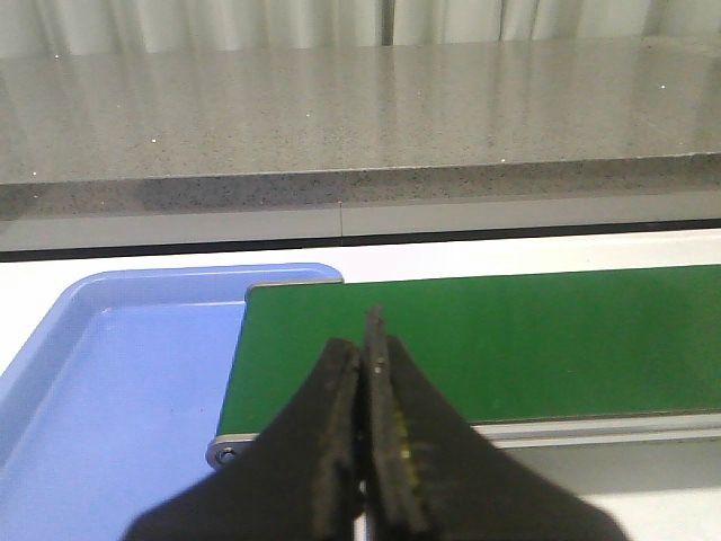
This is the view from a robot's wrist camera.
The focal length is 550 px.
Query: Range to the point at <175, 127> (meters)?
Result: Roughly 0.71 m
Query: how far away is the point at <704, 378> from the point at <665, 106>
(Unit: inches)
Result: Roughly 19 in
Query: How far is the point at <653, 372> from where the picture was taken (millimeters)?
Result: Roughly 355 mm
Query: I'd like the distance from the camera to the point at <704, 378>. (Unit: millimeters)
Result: Roughly 349 mm
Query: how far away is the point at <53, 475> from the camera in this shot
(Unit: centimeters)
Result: Roughly 38 cm
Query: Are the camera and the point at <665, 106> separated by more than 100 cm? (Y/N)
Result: N
